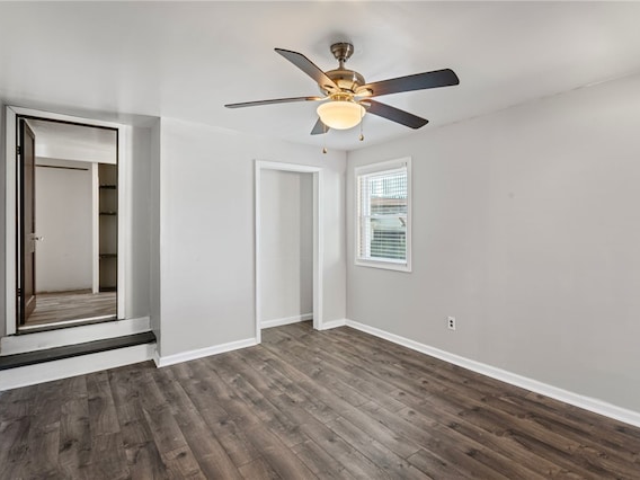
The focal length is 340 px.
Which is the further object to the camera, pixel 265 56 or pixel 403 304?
pixel 403 304

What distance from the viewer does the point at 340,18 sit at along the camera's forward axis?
1.79 metres

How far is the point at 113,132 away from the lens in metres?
3.84

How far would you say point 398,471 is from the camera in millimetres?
1977

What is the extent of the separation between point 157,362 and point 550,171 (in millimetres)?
4127

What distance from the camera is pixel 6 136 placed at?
3254 mm

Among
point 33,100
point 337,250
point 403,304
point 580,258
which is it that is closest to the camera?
point 580,258

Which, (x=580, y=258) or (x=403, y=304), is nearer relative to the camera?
(x=580, y=258)

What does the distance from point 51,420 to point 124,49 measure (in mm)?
2661

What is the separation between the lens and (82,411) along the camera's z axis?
2.75 meters

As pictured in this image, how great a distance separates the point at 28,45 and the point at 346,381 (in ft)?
11.0

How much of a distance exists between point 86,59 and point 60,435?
8.32 feet

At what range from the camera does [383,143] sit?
4314mm

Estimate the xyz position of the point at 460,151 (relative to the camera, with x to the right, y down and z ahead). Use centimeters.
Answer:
(144, -90, 345)

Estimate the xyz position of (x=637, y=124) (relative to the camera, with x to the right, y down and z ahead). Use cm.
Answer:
(223, -81, 232)

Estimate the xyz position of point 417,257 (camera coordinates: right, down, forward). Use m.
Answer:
(1.13, 0.20, 3.93)

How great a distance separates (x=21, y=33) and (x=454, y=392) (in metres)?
3.87

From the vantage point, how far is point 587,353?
8.43 feet

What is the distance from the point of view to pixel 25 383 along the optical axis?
3191 millimetres

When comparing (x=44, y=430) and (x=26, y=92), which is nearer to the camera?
(x=44, y=430)

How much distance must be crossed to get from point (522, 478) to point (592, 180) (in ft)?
6.99

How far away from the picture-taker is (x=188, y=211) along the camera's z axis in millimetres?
3723

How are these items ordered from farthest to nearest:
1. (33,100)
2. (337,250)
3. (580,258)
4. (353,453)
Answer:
(337,250) > (33,100) > (580,258) > (353,453)
